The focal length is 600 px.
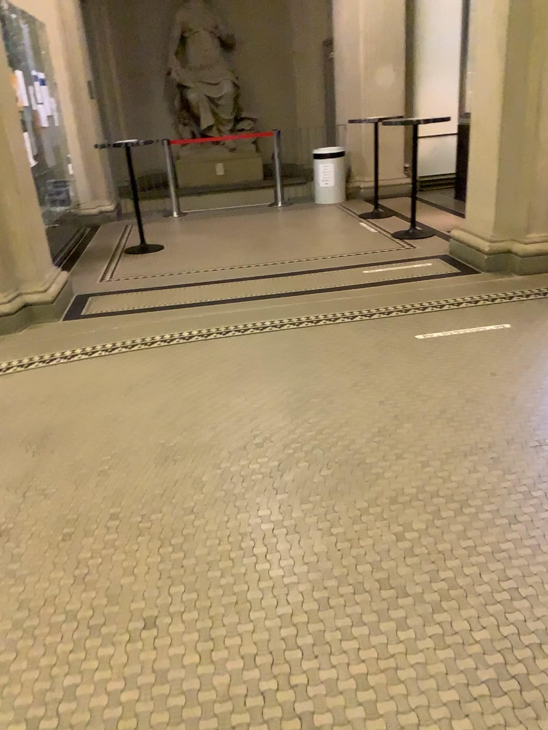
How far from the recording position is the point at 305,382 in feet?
10.6

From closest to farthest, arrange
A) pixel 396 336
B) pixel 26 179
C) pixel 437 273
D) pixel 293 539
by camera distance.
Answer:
1. pixel 293 539
2. pixel 396 336
3. pixel 26 179
4. pixel 437 273

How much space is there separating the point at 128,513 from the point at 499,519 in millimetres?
1325

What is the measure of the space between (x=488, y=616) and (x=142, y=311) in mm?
3431

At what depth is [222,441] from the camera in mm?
2699

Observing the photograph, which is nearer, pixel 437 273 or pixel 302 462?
pixel 302 462

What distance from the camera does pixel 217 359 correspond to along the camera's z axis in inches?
142

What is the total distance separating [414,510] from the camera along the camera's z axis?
215 centimetres

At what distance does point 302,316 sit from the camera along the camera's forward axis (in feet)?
13.7

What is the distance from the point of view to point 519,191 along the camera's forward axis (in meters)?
4.65

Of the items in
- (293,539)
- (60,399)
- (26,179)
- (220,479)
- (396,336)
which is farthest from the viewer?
(26,179)

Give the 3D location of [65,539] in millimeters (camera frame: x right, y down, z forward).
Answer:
(-731, 643, 2135)

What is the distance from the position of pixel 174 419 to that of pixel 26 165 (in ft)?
8.41

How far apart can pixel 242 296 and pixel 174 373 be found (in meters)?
1.42

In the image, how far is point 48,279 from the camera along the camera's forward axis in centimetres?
457

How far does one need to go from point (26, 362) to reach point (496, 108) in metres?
3.77

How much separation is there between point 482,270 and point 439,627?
12.0 ft

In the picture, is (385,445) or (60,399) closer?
(385,445)

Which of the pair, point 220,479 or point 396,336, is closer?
point 220,479

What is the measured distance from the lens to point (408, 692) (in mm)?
1500

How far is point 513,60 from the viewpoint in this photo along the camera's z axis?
4332mm

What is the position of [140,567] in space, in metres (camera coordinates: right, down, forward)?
(-0.43, 0.69, 1.98)

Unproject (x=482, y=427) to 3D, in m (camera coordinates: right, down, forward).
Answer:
(0.91, 0.31, 2.63)
